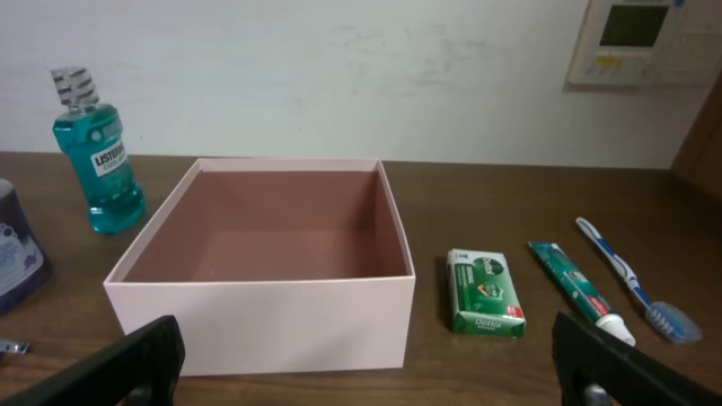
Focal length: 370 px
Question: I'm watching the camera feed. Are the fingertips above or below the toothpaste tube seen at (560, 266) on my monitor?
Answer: below

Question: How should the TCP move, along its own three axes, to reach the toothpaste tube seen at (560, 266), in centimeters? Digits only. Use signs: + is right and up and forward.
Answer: [20.3, -14.2, 23.8]

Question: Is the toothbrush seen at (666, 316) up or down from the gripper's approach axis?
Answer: down

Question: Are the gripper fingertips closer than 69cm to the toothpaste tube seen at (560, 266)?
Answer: yep

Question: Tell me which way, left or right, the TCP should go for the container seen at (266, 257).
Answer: left

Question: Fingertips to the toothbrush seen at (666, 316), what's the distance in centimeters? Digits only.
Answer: 35.2

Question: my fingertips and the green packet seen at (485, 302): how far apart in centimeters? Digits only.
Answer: 24.1

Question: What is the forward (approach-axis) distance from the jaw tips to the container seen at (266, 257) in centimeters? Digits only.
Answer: 25.9

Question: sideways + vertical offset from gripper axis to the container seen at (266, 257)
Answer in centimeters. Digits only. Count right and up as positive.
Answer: [-9.9, -14.6]

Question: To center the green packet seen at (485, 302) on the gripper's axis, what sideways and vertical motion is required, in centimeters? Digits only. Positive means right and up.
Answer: [10.6, -13.2]

